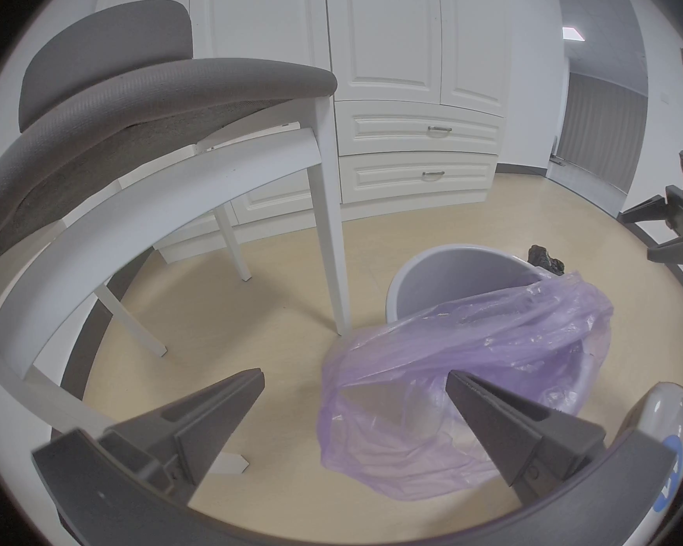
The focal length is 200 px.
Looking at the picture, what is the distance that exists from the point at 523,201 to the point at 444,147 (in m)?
0.770

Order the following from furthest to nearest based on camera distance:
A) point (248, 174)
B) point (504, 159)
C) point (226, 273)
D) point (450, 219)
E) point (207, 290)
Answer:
point (504, 159)
point (450, 219)
point (226, 273)
point (207, 290)
point (248, 174)

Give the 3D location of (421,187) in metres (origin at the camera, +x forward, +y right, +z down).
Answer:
(0.783, 0.339, -0.366)

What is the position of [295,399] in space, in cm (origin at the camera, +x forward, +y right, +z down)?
(33.4, -8.7, 23.4)

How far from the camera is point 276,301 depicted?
0.525m

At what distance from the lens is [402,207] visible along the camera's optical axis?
0.839 m

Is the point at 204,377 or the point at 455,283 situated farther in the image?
the point at 204,377

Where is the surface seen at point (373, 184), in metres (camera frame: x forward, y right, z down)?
(0.737, 0.119, -0.343)

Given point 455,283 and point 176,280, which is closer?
point 455,283

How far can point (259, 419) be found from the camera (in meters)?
0.306

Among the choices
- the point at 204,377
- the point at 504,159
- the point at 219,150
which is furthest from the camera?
the point at 504,159

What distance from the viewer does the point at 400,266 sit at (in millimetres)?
588

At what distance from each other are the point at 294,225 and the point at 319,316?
445mm

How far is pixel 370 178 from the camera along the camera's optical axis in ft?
2.357

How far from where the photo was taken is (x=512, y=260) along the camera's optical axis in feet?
0.710

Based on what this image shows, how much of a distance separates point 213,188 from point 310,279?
1.528 ft

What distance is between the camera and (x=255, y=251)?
28.43 inches

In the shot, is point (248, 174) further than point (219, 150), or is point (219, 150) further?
point (248, 174)

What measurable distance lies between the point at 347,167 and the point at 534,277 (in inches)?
25.69

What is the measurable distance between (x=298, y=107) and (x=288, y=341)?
42.0cm

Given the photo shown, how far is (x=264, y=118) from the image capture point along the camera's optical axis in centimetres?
20.1

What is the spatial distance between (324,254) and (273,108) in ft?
0.658

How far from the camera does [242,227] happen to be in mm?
730
